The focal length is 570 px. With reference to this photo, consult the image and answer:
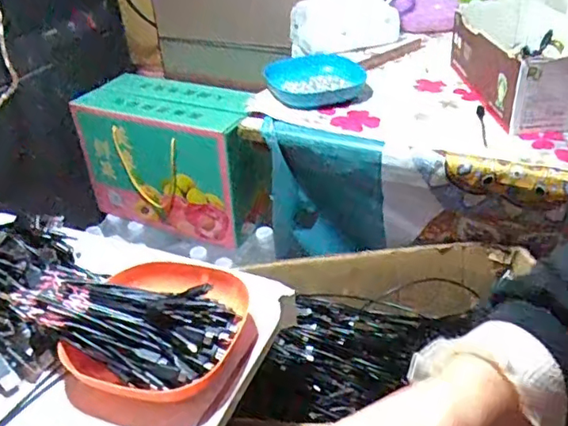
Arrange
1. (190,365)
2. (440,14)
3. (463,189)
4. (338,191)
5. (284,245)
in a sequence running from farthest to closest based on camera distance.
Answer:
(440,14) > (284,245) > (338,191) > (463,189) > (190,365)

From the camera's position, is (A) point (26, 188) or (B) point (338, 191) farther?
(A) point (26, 188)

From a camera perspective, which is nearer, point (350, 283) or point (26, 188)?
point (350, 283)

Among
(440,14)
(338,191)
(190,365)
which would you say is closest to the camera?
(190,365)

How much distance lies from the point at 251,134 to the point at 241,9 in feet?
1.043

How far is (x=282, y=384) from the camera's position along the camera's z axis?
0.601 metres

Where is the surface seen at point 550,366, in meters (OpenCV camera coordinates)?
(0.125, 0.072, 0.267)

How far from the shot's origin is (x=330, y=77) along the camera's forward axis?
839 mm

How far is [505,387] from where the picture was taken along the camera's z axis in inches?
9.56

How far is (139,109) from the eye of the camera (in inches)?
38.48

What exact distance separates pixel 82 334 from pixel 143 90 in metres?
0.673

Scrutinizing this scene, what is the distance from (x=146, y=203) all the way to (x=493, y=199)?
24.55 inches

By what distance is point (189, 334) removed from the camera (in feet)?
1.403

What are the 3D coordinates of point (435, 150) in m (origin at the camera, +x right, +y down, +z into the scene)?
(0.180, -0.075, 0.681)

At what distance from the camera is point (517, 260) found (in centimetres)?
72.8

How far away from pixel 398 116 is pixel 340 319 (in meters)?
0.277

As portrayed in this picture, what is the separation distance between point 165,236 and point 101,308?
2.057 feet

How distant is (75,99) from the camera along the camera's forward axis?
3.163ft

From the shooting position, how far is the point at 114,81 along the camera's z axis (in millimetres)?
1030

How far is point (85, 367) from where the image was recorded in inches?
17.28

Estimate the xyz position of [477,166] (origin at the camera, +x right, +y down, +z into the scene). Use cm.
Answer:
(22.3, -5.4, 66.0)

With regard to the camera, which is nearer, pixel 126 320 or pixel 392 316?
pixel 126 320

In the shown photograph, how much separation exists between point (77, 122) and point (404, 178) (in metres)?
0.614
